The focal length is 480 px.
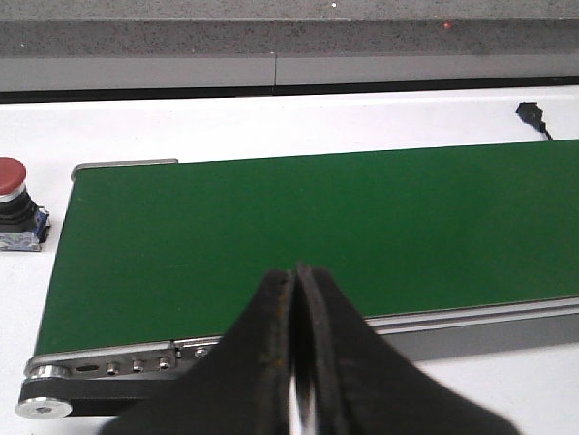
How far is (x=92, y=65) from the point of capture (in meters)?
0.503

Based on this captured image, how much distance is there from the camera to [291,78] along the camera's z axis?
21.70 inches

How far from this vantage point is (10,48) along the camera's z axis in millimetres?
474

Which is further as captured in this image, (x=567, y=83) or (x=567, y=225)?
(x=567, y=83)

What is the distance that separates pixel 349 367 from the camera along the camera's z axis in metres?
0.071

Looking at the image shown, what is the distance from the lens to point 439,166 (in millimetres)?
392

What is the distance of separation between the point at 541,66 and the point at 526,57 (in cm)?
2.9

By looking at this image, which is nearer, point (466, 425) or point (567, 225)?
point (466, 425)

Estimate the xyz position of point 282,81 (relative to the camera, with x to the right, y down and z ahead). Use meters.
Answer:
(-0.009, -0.159, 0.553)

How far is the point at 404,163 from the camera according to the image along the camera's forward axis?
391mm

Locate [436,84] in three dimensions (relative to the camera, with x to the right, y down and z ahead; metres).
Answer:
(0.180, -0.163, 0.580)

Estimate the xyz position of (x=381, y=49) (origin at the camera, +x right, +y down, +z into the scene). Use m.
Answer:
(0.103, -0.186, 0.523)

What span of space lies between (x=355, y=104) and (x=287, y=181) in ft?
0.747

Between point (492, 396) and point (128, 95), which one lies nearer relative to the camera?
point (492, 396)

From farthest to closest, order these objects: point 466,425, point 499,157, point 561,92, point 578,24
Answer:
point 561,92
point 578,24
point 499,157
point 466,425

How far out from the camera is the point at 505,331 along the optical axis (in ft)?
1.087

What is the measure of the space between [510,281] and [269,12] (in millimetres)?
351

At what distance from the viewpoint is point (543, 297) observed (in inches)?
12.32

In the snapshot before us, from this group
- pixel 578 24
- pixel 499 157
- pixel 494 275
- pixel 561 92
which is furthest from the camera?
pixel 561 92

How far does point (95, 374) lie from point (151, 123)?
30.3cm

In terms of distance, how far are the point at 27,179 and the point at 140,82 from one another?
0.160 meters

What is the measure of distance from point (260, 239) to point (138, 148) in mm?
219

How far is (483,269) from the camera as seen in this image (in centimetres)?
32.6
